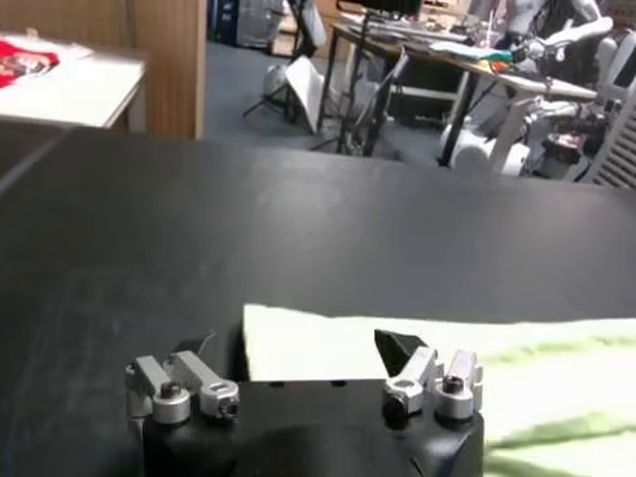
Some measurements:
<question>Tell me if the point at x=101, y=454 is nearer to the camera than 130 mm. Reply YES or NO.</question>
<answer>NO.</answer>
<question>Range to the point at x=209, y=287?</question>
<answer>324 mm.</answer>
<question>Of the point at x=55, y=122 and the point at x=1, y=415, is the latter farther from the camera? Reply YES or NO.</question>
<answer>NO.</answer>
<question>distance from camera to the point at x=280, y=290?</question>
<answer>339 mm.</answer>
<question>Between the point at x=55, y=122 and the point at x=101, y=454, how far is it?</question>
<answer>482 mm.</answer>
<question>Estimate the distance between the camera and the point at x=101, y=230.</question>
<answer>357 mm.</answer>
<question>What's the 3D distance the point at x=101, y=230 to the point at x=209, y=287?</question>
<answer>118 mm.</answer>
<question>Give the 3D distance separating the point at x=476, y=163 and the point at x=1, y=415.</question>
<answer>2924 mm.</answer>
